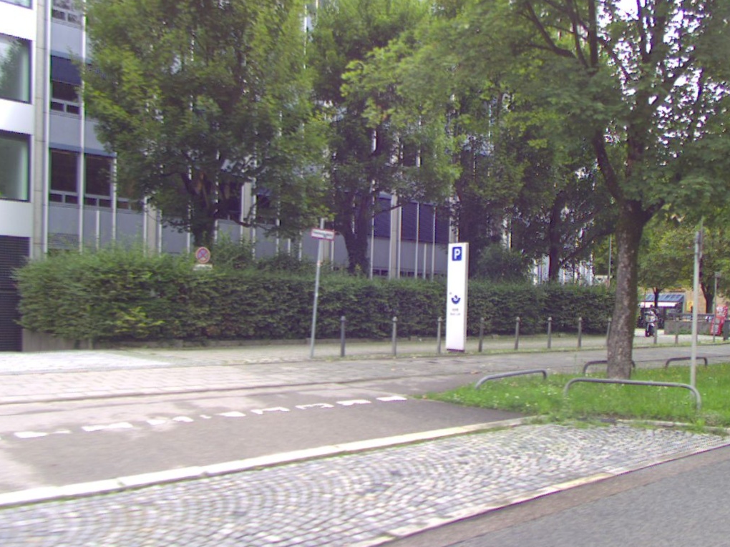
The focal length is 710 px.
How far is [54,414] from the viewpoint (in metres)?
8.08

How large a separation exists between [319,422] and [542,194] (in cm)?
2112

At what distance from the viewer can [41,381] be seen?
10.2 meters

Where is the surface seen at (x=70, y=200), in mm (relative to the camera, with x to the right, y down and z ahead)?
(-12749, -3033, 30912)

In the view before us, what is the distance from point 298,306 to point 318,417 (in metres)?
12.1

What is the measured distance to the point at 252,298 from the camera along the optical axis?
19.8 m

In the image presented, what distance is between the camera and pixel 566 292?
29.6 metres

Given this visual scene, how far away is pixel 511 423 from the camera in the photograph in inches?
353

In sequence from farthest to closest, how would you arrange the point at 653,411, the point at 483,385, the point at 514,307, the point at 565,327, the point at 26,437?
1. the point at 565,327
2. the point at 514,307
3. the point at 483,385
4. the point at 653,411
5. the point at 26,437

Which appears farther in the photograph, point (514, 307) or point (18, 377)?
point (514, 307)

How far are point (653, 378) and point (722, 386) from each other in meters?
1.14

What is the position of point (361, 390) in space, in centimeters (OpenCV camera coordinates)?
(-6, 173, 1080)

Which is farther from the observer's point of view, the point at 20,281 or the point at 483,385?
the point at 20,281

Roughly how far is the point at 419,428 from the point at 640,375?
224 inches

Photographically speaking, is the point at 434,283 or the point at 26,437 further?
the point at 434,283

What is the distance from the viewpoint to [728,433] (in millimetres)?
9016

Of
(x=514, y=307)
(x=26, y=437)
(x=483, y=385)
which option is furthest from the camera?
(x=514, y=307)

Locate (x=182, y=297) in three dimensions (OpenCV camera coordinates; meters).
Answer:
(-4.84, 0.61, 18.78)

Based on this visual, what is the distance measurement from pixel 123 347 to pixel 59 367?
5551 mm

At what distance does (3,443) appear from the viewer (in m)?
6.77

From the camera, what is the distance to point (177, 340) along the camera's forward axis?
18.6 m

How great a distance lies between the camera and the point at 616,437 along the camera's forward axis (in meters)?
8.46

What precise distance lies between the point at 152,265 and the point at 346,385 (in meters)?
8.54
